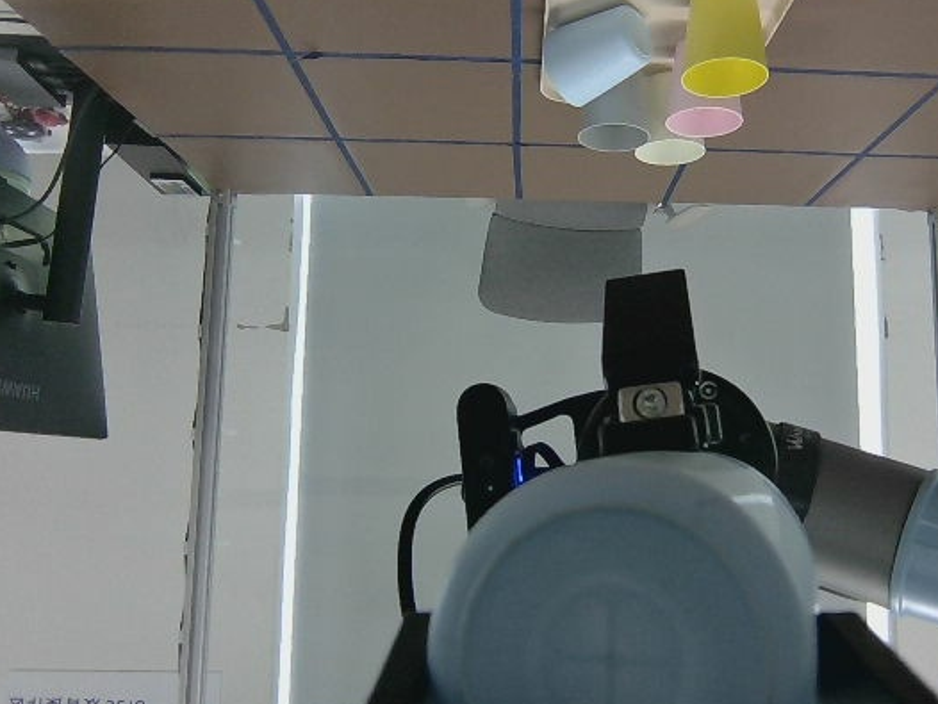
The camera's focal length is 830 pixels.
Do you know how wide the cup at column 598, row 50 is in centimeters? Just the number.
Answer:
6.7
Length of the cup at column 598, row 50 in centimeters? Just the number.
Answer:
10.3
